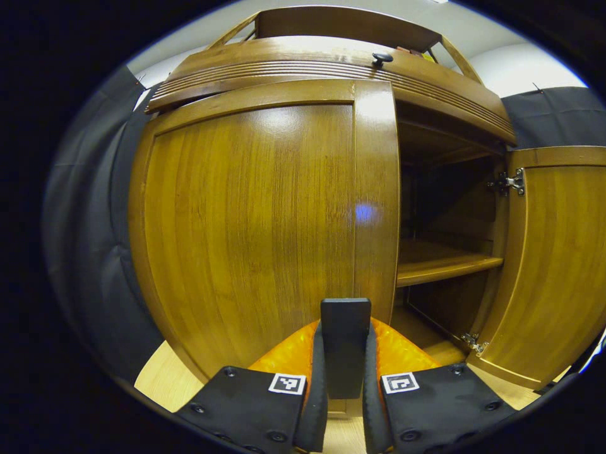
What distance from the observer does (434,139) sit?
0.736 ft

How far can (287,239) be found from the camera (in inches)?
6.05

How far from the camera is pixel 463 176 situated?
0.311 m

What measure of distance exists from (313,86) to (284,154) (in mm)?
71

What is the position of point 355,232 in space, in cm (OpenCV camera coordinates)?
(3.7, 0.4, 13.9)

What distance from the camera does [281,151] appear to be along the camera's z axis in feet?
0.474

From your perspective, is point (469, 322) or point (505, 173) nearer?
point (505, 173)

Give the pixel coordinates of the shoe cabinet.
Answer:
(329, 63)

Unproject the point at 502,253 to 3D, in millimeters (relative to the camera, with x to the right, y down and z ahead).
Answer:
(336, 53, 215)

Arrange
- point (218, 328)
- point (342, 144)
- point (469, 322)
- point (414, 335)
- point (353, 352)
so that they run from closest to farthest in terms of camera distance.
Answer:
point (353, 352)
point (342, 144)
point (218, 328)
point (469, 322)
point (414, 335)

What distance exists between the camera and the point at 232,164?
0.154m

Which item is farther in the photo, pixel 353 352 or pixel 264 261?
pixel 264 261

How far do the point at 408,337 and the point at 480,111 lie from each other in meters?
0.591

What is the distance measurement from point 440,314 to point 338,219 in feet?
1.564

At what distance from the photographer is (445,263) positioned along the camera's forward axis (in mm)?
249

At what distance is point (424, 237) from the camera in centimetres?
46.2

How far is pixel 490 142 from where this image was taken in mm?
183

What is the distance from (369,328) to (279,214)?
0.112m
